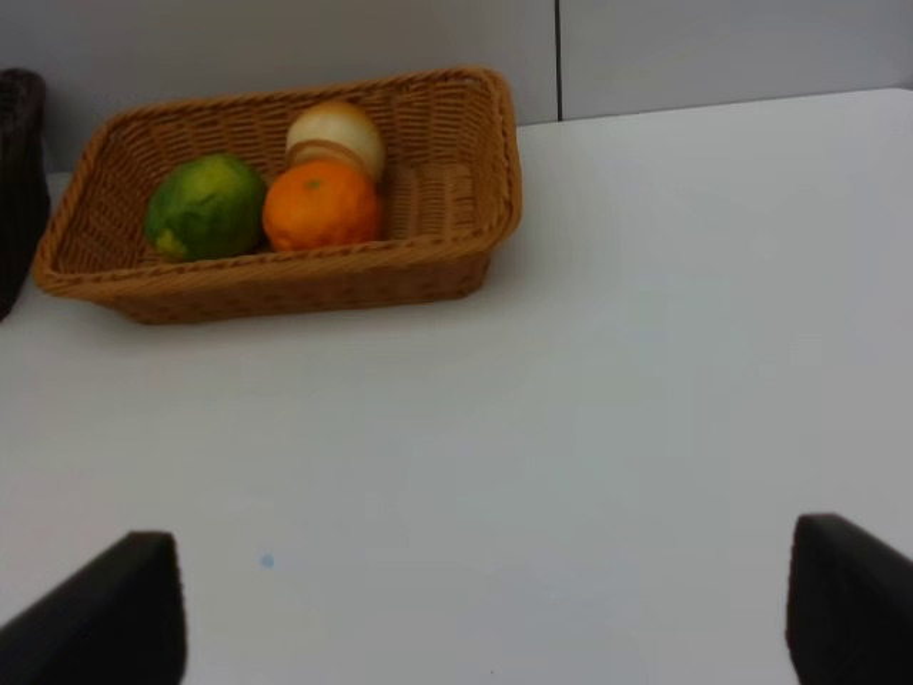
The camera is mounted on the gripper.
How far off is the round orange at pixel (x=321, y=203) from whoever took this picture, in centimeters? Roughly 53.0 centimeters.
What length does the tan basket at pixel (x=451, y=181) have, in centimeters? Roughly 29.6 centimeters.
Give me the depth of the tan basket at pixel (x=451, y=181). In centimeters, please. Roughly 63.0 centimeters.
